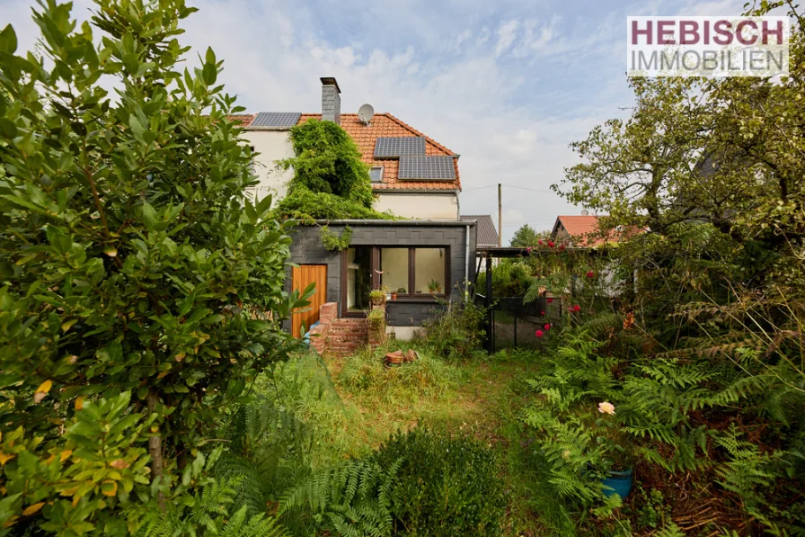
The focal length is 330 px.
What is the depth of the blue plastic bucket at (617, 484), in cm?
264.8
